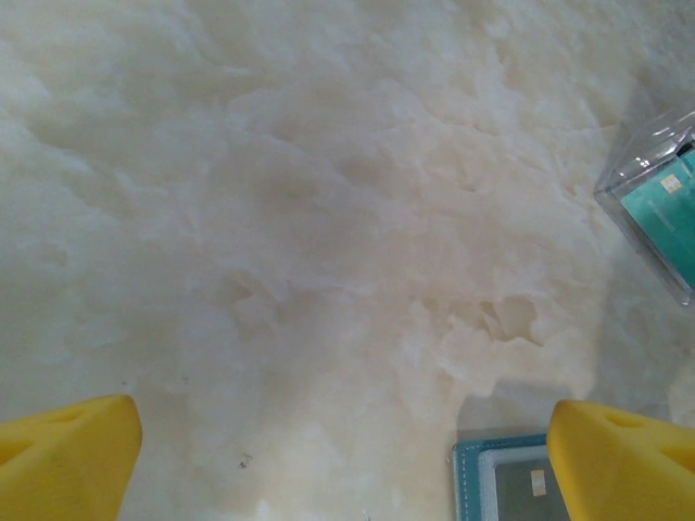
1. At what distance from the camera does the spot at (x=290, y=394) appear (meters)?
About 0.177 m.
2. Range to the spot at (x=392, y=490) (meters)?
Its depth is about 0.183 m.
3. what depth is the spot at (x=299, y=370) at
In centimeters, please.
Approximately 18.0 cm.
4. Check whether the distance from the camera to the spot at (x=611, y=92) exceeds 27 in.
No.
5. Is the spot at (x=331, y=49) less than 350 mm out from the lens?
Yes.
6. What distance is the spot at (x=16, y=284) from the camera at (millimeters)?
I'd say 149 mm.
